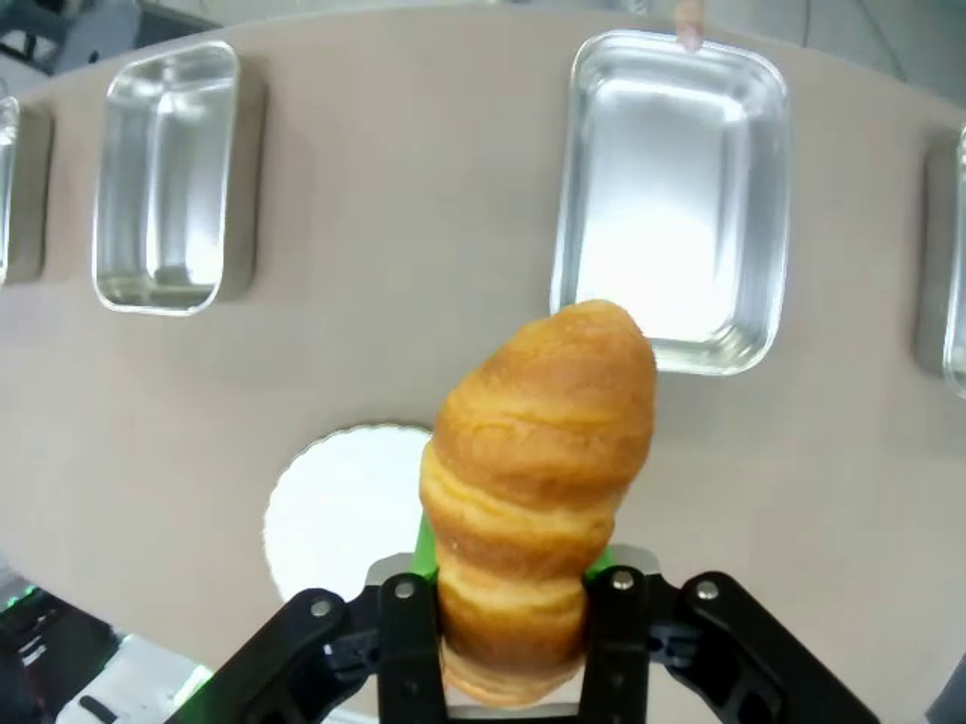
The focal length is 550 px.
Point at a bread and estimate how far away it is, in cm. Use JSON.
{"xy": [535, 453], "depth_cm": 9.9}
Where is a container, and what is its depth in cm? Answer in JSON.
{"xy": [186, 106], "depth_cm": 34.5}
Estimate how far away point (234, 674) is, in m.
0.079
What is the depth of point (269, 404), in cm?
38.7
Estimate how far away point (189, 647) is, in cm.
46.4
